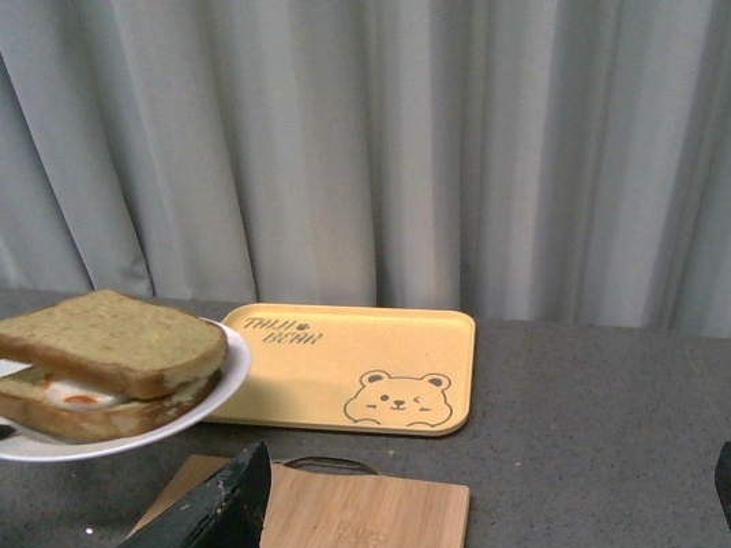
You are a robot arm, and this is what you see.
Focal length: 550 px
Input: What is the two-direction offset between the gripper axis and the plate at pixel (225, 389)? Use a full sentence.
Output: The sideways and vertical offset from the gripper's axis to the plate at pixel (225, 389) is 6.7 in left and 6.8 in down.
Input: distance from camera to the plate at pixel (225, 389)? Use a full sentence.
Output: The z-distance from the camera to the plate at pixel (225, 389) is 16.2 in.
